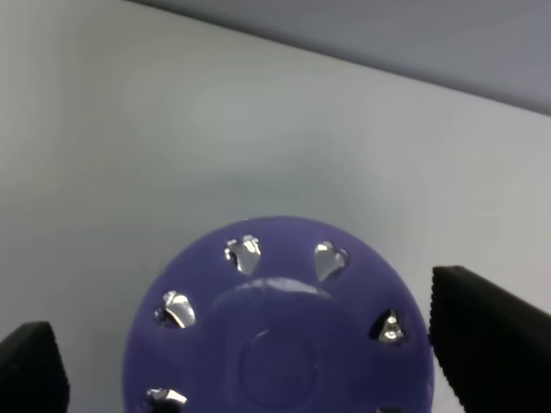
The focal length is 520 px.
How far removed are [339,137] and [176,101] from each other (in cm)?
6.6

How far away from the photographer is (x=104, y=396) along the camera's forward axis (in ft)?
0.586

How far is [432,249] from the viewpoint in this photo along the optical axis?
0.195 meters

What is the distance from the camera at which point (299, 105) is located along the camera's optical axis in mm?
208

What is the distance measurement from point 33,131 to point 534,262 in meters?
0.196

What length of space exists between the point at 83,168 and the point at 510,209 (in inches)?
6.40

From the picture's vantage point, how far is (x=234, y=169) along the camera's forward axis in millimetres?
202

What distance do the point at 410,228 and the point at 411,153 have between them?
0.030 meters

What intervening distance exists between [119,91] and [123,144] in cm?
2.3

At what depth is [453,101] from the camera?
209 mm

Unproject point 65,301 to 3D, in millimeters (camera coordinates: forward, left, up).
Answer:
(187, 75, -34)

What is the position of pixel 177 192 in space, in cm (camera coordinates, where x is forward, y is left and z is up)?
(19.9, 3.8, 0.6)

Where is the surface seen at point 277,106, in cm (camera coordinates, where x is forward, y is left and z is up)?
(20.8, 0.0, 4.0)

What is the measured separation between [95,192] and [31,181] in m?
0.025

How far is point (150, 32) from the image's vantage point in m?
0.215

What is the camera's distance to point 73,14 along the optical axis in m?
0.216

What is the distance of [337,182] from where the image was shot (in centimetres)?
20.1

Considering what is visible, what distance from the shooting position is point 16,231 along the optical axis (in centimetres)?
19.4
